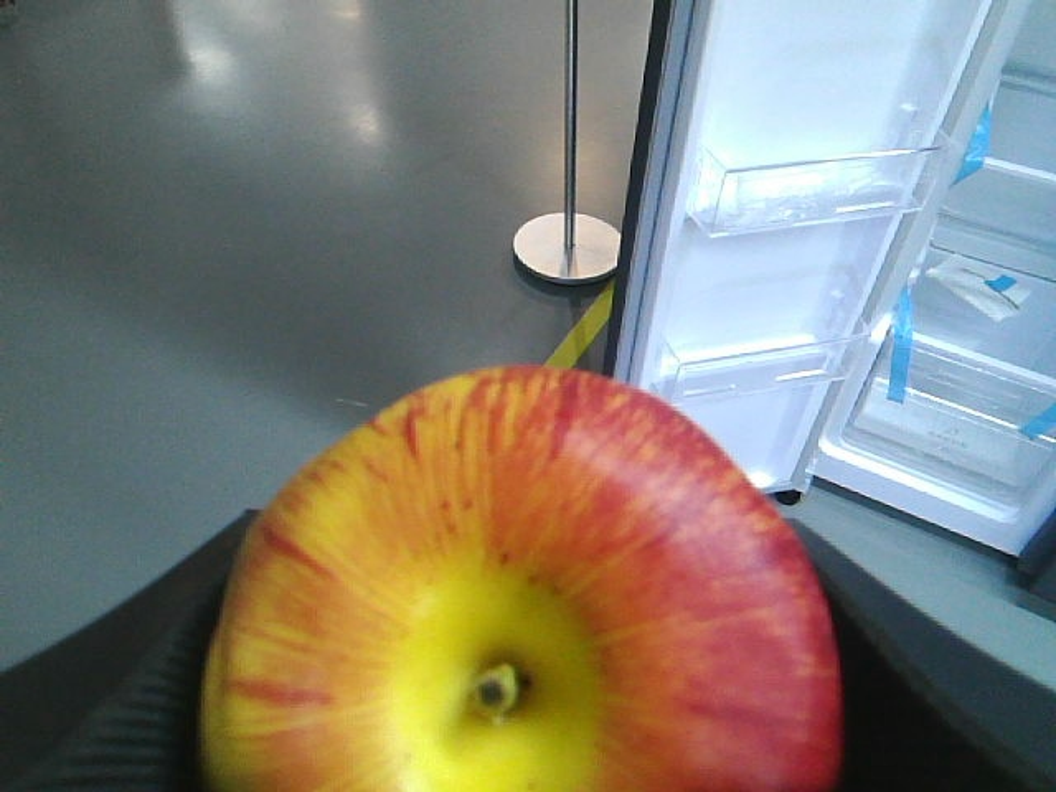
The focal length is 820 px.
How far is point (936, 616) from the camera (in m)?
1.318
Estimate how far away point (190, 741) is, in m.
0.087
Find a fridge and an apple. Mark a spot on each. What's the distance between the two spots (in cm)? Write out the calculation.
Fridge: pixel (837, 276), depth ~ 108.7 cm
Apple: pixel (525, 586), depth ~ 8.5 cm
Offset across the image ~ 44.0 cm
Depth offset = 108.7 - 8.5 = 100.2 cm
Distance = sqrt(offset across the image**2 + depth offset**2) = sqrt(44.0**2 + 100.2**2) = 109.4 cm
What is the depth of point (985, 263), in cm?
142.5
